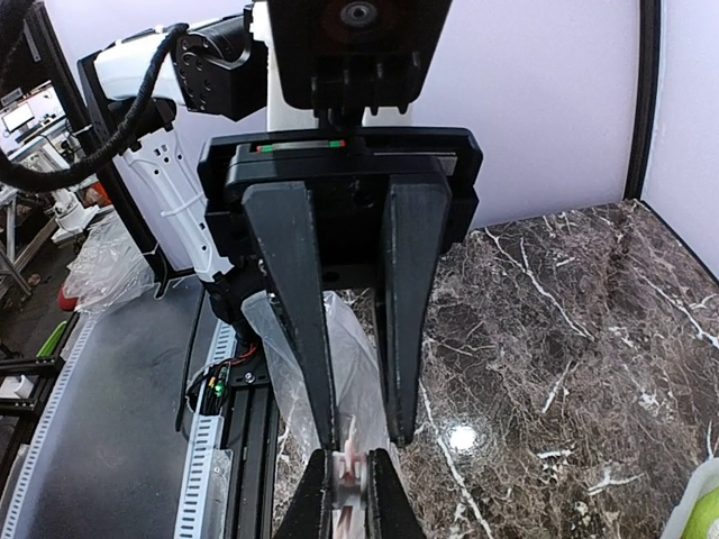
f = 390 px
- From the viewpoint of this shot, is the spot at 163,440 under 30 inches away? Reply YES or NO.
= YES
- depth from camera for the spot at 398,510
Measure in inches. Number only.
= 2.5
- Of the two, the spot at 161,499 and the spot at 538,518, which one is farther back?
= spot at 161,499
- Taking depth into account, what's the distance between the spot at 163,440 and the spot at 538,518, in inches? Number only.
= 18.9
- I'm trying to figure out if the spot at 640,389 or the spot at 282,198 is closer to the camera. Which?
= spot at 282,198
